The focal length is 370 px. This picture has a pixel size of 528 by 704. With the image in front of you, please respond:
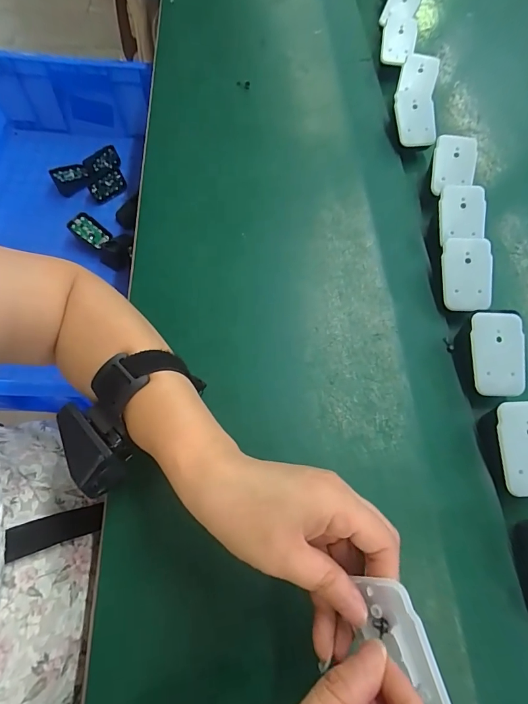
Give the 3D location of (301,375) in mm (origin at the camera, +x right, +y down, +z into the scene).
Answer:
(32, 20, 320)

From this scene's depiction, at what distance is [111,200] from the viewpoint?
0.698 meters

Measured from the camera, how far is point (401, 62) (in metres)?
0.459

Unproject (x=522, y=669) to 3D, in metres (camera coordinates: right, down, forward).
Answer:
(0.171, 0.210, 0.246)

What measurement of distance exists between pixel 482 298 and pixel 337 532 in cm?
25.9

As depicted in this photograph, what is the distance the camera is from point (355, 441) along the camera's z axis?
301mm

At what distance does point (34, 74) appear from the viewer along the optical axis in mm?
654

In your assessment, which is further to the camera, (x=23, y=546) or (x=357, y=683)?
(x=23, y=546)

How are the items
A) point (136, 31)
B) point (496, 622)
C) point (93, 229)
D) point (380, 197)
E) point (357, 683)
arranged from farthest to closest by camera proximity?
point (136, 31), point (93, 229), point (380, 197), point (496, 622), point (357, 683)

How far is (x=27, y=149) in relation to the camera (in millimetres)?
771

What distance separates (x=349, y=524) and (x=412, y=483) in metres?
0.130

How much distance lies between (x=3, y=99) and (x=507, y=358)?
919mm

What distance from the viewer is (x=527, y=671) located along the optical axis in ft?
0.803

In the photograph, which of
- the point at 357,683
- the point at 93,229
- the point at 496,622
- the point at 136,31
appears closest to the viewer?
the point at 357,683

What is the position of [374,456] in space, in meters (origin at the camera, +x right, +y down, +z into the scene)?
(0.089, 0.084, 0.298)

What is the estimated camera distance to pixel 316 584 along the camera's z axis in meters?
0.190

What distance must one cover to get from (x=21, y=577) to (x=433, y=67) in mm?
652

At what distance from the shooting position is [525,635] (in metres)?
0.249

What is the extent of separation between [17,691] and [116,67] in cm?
82.5

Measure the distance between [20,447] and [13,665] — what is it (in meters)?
0.180

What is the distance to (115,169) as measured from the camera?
71.3 cm

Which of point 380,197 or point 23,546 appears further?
point 380,197
